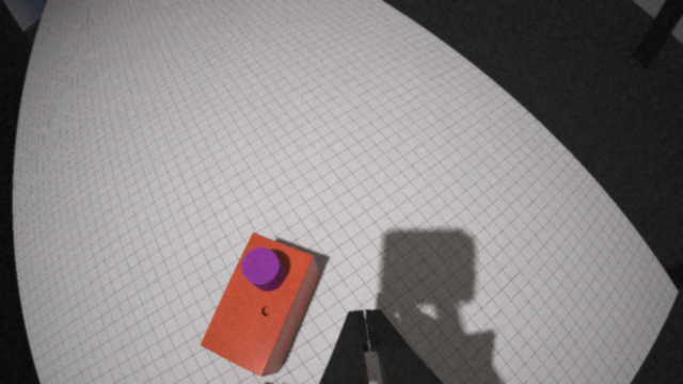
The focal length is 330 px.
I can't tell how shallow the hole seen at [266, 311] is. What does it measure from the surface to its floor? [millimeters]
5 mm

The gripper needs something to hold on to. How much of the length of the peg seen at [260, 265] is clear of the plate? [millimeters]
21 mm

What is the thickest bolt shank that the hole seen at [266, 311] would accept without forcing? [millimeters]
6 mm

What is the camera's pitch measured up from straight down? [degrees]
28°

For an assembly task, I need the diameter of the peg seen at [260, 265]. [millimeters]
22 mm

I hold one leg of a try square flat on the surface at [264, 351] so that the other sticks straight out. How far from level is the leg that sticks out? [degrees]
89°

